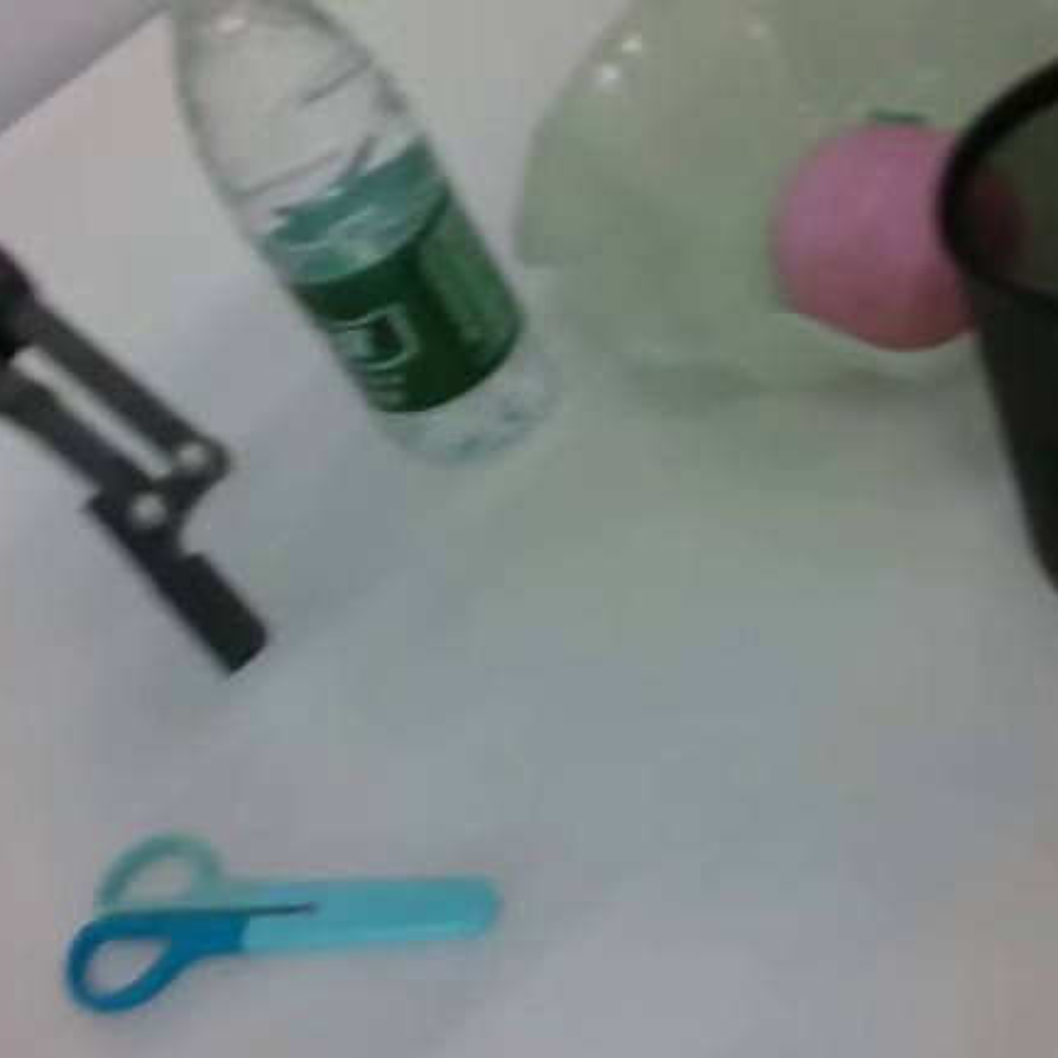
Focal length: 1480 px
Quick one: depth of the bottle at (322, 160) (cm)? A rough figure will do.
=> About 39cm
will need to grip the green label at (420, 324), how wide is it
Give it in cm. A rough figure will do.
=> About 5cm
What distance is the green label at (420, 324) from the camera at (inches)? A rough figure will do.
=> About 17in
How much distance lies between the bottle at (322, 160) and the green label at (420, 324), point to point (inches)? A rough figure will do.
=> About 2in
